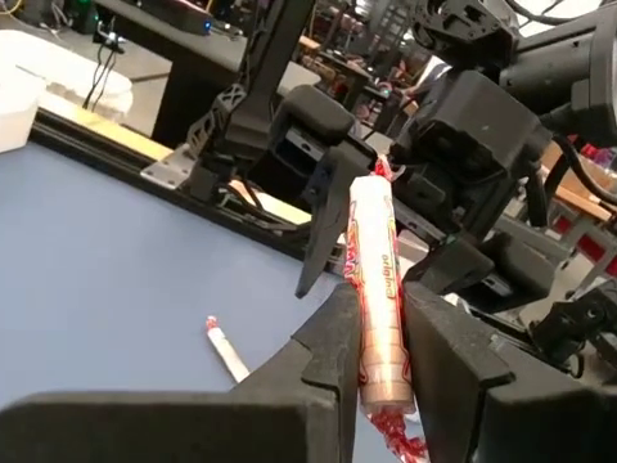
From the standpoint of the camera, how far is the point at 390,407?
0.289 feet

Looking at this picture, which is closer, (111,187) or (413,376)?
(413,376)

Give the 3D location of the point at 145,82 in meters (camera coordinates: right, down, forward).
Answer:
(-1.256, -1.153, 3.328)

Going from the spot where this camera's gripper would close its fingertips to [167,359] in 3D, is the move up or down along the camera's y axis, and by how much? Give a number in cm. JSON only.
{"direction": "down", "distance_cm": 8.8}

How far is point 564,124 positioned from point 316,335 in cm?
22.1

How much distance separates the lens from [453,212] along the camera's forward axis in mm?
240

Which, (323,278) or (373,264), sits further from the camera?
(323,278)

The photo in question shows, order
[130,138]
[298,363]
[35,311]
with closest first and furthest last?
[298,363]
[35,311]
[130,138]

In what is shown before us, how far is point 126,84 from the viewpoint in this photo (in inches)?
64.83

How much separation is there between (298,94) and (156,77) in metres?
3.75

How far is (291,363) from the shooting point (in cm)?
6.5

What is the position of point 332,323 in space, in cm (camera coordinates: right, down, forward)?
(0.5, 1.7, 7.9)

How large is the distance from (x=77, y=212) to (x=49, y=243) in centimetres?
6.9

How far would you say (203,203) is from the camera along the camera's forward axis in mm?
585

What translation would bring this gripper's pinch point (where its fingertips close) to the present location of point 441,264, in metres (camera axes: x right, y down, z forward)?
(0.056, -0.002, 0.117)

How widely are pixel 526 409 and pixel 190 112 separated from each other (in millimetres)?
1524

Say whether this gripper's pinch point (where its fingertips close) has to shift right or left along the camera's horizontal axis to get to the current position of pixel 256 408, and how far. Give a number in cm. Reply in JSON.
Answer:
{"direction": "left", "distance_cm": 2.2}

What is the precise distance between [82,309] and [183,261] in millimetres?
130

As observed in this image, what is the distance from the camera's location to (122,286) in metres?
0.41

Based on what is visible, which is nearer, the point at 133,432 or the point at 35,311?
the point at 133,432

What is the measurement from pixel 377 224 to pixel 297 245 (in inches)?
19.27

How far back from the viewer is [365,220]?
0.11 m

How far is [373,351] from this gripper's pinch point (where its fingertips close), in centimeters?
1.8

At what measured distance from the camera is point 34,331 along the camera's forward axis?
329 millimetres

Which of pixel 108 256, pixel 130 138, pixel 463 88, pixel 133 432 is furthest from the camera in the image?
pixel 130 138

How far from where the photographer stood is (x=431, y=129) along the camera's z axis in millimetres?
209

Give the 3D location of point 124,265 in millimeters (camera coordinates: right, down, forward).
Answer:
(-186, 35, 435)
